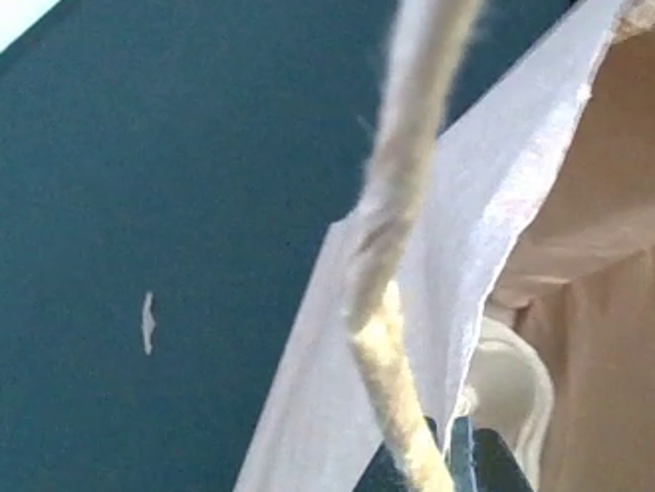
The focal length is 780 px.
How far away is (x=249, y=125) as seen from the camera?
55.1 centimetres

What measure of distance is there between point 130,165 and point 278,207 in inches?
4.46

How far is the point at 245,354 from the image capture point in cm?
47.1

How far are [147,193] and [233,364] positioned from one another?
0.140 meters

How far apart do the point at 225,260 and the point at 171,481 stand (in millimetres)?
134

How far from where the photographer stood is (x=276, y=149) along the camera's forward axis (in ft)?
1.759

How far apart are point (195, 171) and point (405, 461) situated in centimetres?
47.6

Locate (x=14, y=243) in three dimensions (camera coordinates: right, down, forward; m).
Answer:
(-0.201, -0.003, 0.540)

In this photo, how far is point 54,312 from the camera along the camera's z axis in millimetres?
509

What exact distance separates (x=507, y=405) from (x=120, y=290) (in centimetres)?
28.1

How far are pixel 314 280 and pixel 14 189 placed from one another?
22.8cm

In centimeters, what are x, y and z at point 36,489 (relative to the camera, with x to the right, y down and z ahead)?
(-15.7, 13.2, 45.8)

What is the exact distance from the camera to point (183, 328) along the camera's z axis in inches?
19.17

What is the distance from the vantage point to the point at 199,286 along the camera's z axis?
49.9 centimetres

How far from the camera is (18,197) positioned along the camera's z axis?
1.828 feet

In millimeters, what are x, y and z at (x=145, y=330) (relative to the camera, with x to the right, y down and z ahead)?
(-107, 50, 490)

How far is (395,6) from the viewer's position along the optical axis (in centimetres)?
57.6

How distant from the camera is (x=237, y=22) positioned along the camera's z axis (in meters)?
0.600
